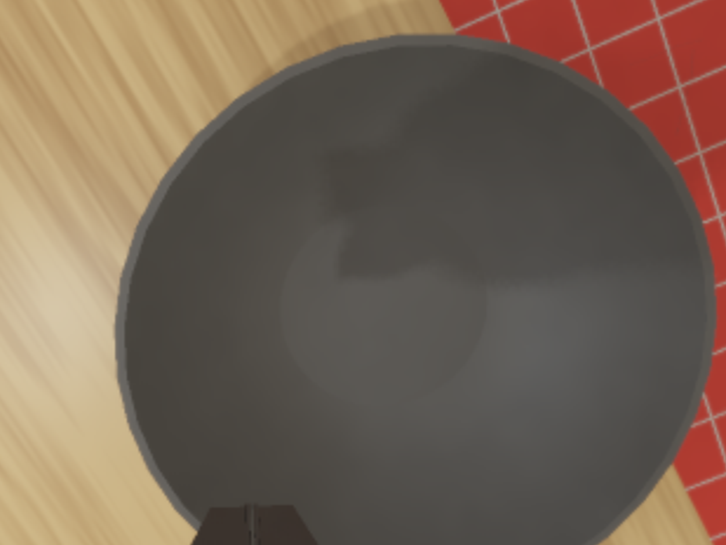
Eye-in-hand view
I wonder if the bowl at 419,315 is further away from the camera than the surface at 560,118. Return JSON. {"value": true}
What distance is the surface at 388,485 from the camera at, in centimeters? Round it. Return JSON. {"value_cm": 28}
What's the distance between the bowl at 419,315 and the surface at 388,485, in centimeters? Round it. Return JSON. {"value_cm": 6}
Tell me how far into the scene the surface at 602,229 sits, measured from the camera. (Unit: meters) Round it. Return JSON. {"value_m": 0.26}
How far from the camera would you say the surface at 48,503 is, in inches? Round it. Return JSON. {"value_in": 11}
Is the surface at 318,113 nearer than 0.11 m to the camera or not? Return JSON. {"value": false}
